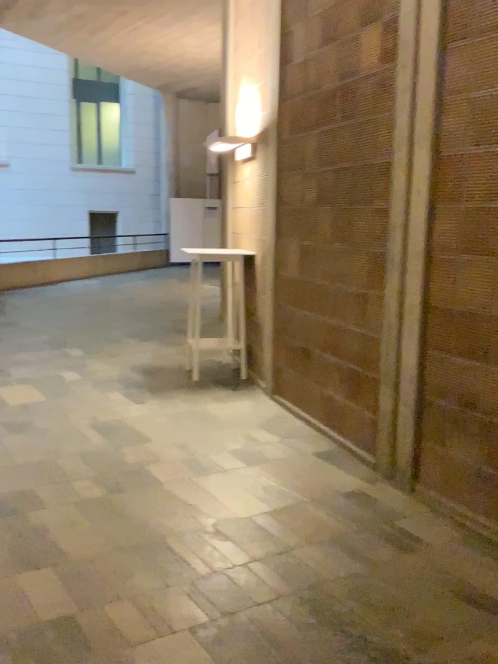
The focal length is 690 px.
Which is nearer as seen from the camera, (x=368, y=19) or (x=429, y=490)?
(x=429, y=490)

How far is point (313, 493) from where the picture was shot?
3786 millimetres

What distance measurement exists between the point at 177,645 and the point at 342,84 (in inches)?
134

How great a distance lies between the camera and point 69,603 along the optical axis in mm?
2660

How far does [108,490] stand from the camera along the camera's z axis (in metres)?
3.76

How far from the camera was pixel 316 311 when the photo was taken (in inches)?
190

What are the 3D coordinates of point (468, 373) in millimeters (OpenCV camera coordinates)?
(1086, 204, 3389)

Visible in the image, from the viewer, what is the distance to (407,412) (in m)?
3.82

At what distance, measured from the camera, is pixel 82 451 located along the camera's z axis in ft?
14.2

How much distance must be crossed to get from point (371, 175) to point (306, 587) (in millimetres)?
2362

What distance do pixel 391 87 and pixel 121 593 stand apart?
289cm

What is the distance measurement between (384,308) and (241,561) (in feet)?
5.53

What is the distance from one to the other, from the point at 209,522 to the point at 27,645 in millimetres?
1148

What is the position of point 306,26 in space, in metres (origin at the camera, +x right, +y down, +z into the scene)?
(0.39, -2.08, 4.76)

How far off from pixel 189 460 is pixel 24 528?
118 cm

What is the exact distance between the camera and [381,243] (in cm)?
396

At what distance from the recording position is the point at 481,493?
11.0 feet

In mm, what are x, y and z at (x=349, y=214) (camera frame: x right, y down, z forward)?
(624, -734, 4322)

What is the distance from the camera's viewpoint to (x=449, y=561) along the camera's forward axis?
9.96 ft
